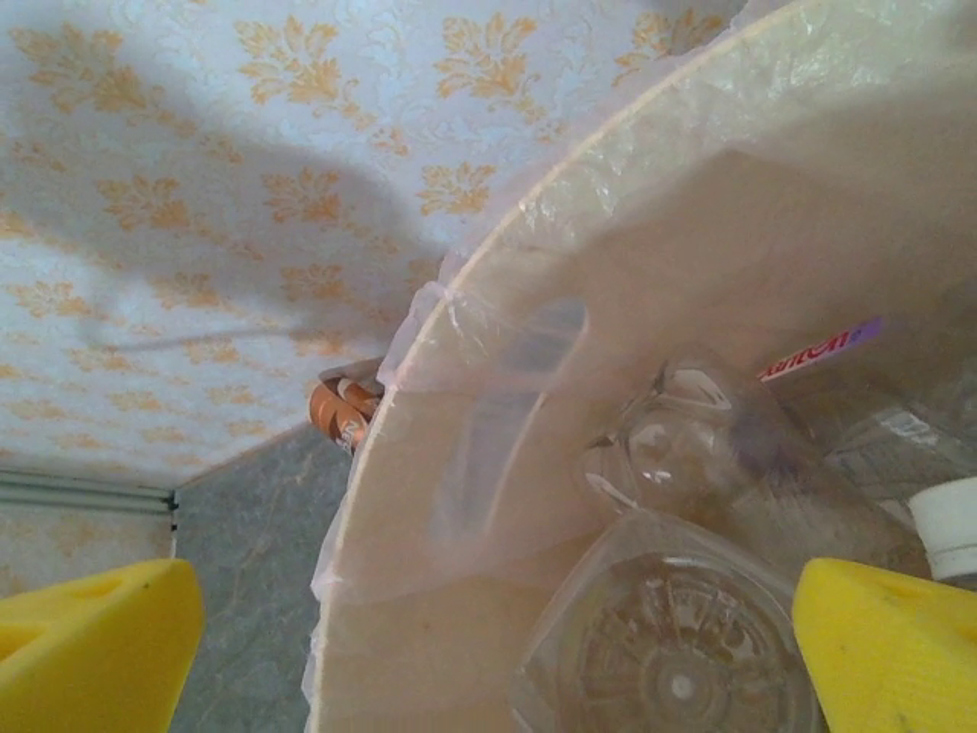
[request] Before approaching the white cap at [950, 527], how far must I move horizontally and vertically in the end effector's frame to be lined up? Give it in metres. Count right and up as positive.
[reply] (+0.108, -0.024)
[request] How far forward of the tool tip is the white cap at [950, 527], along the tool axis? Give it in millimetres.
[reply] 40
